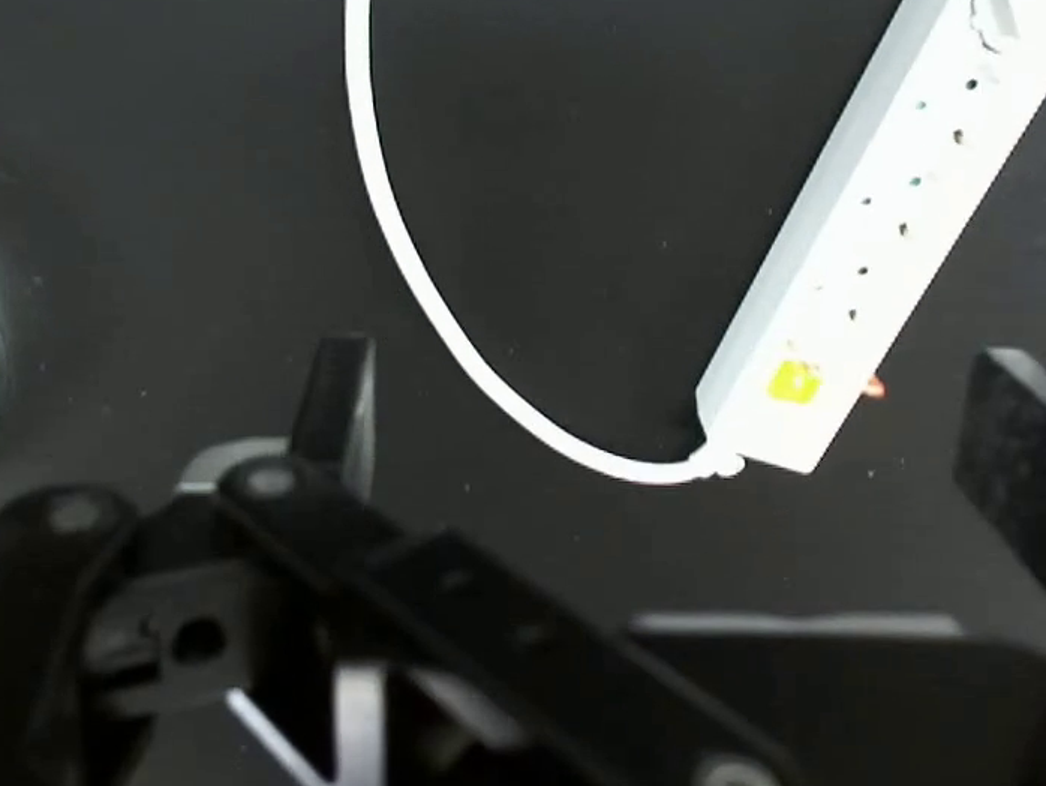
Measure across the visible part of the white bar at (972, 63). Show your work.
True size ≈ 6.1 cm
Edges: (894, 15), (1037, 104)
Size in pixels = √((1037 - 894)² + (104 - 15)²) = 168 px
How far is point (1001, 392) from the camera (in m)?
0.150
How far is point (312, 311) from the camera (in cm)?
49.3
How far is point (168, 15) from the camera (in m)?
0.431
